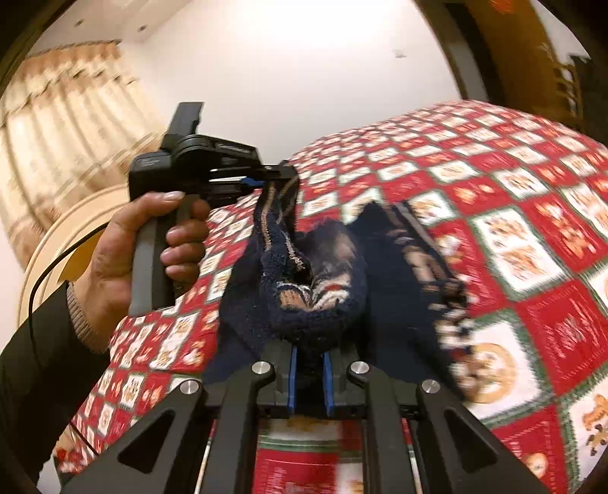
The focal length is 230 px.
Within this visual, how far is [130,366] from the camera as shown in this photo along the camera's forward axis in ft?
1.251

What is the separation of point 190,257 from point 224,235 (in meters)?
0.558

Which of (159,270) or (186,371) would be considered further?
(186,371)

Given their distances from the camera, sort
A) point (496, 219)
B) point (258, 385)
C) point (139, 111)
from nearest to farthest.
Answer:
point (258, 385)
point (496, 219)
point (139, 111)

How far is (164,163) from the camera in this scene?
0.147 m

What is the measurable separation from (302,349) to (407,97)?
7.376 feet

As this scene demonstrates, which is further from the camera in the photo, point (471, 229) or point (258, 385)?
point (471, 229)

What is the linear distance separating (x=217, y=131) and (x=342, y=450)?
2.255 m

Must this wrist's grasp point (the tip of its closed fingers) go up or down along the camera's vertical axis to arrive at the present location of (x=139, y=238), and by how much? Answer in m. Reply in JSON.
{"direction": "up", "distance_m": 0.055}

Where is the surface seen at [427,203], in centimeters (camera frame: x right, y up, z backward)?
(18.6, 8.9, -31.6)

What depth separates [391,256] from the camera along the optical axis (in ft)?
0.783

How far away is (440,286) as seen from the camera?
0.185 m

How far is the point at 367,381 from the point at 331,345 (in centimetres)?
2.9

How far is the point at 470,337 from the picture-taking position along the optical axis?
0.149 m

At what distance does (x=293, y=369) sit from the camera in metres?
0.083

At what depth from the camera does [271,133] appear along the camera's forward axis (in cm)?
181.2

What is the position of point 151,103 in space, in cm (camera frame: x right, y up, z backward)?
(-127.9, 130.5, -126.9)

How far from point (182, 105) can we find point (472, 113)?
871 mm

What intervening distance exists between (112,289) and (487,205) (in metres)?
0.435

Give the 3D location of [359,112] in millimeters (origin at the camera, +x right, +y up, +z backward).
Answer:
(456, 1282, -1673)

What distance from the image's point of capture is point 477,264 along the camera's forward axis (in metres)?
0.203

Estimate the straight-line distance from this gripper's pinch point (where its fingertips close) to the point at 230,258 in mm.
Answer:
427

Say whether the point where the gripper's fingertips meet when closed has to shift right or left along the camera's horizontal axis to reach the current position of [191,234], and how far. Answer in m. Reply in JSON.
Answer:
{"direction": "left", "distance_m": 0.092}

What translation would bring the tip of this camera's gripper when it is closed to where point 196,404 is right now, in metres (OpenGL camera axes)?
(-0.036, -0.009, 0.072)

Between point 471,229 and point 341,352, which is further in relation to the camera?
point 471,229

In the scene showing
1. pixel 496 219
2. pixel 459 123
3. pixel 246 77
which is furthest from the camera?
pixel 246 77

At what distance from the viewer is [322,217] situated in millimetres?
472
